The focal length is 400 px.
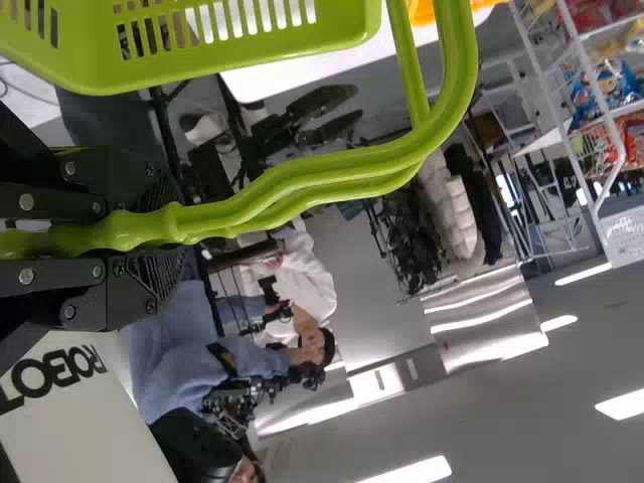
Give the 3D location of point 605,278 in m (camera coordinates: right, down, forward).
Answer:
(4.749, 0.679, 6.542)

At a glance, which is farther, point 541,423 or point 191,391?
point 541,423

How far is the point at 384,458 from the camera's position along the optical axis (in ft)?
10.481

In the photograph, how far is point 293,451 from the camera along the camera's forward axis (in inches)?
153.63

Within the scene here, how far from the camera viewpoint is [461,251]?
3.342 m

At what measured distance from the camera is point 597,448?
2.477 metres

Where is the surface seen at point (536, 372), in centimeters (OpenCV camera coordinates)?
(211.2, 132.6, 383.9)

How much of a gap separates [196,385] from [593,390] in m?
3.430

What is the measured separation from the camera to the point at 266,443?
170.35 inches

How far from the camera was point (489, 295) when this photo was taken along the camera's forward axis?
3.723 meters

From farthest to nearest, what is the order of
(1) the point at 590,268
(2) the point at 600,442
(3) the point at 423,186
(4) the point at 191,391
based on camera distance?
1. (1) the point at 590,268
2. (3) the point at 423,186
3. (2) the point at 600,442
4. (4) the point at 191,391

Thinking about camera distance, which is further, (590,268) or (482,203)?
(590,268)

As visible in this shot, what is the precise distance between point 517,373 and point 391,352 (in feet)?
4.624

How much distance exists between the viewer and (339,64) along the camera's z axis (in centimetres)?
93.8

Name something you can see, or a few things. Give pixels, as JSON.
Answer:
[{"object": "green basket", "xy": [202, 68]}]

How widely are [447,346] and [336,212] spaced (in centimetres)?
206.7

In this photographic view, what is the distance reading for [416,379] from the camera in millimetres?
3787

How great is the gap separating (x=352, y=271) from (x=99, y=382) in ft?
15.245
